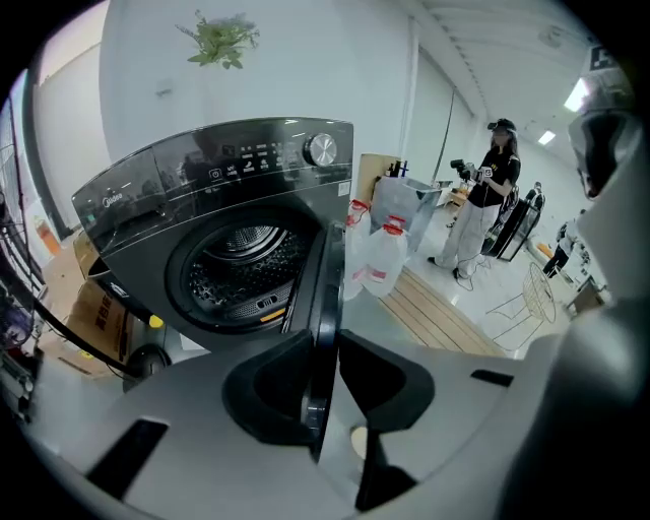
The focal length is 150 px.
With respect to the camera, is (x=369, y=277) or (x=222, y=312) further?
(x=369, y=277)

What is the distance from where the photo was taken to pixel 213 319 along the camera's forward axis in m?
0.402

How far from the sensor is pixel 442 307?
1.036m

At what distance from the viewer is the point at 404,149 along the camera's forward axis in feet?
4.444

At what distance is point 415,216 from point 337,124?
3.967 ft

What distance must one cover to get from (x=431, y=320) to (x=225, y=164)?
1.299 m

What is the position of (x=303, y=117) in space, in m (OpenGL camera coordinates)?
(-0.039, 0.250, -0.212)

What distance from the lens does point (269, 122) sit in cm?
18.9

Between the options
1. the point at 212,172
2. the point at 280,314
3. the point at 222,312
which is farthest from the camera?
the point at 280,314

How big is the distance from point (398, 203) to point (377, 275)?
30.89 inches

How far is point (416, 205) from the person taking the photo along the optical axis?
112.6 centimetres

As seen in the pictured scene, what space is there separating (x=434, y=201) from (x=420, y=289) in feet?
2.916

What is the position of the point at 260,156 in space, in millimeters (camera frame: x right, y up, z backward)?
(-107, 168, -214)

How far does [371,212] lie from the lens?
5.263 feet

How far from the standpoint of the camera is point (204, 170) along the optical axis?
0.177m

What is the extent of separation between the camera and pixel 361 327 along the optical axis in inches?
31.83

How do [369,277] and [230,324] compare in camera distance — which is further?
[369,277]

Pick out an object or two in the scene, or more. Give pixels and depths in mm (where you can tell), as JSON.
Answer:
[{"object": "person", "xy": [482, 204]}, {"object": "dark front-loading washing machine", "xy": [235, 194], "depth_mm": 226}]
